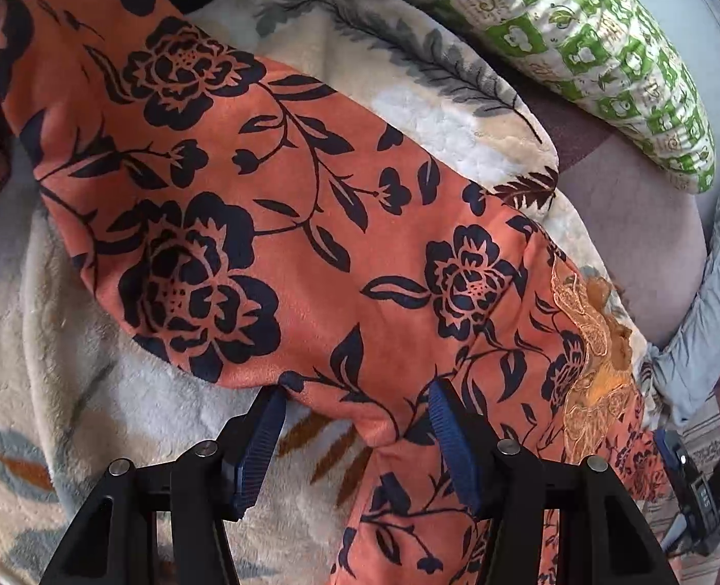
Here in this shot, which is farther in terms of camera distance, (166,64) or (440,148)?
(440,148)

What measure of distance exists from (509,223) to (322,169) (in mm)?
119

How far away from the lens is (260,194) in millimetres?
123

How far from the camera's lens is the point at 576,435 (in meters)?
0.249

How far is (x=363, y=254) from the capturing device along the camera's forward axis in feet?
0.461

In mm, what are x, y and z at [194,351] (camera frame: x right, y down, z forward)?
(-62, 22, 106)

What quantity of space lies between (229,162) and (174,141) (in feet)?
0.094

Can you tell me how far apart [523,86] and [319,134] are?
1.002 ft

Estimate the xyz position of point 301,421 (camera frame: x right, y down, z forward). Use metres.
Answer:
(-0.026, 0.059, 0.135)

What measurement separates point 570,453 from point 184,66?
43.1 cm

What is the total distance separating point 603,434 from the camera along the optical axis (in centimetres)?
29.2

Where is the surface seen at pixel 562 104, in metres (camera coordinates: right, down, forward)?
(0.239, -0.224, 0.270)

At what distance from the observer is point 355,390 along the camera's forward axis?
4.94 inches

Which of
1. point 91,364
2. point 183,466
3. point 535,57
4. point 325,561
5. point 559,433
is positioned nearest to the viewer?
point 183,466

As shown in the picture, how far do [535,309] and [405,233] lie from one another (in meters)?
0.108

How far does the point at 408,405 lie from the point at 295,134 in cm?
13.5

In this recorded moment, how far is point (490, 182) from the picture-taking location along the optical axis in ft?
0.764

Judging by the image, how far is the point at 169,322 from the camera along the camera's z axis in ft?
0.340

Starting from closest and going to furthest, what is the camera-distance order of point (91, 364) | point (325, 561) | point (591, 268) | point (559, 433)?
point (91, 364) → point (325, 561) → point (559, 433) → point (591, 268)

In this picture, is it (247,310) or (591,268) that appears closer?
(247,310)

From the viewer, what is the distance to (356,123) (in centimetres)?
14.9

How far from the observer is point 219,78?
0.121m

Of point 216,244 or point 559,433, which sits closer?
point 216,244
